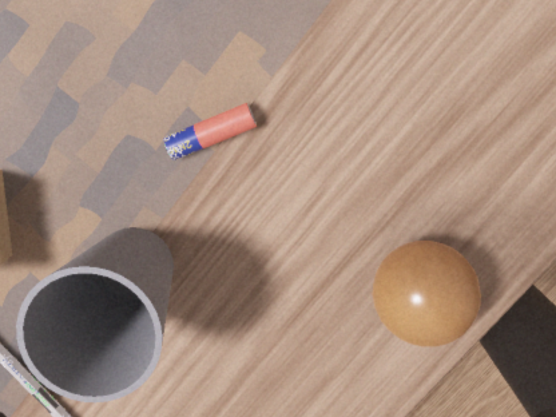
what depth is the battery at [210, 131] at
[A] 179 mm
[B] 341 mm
[B]
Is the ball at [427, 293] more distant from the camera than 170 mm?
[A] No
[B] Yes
[B]
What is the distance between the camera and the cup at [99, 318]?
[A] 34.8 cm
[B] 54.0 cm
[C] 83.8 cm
[A]
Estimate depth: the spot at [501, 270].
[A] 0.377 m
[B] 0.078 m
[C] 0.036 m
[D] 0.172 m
[A]
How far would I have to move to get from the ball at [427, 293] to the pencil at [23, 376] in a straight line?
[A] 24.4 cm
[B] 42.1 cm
[A]
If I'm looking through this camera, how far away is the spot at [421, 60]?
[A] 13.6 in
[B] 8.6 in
[A]
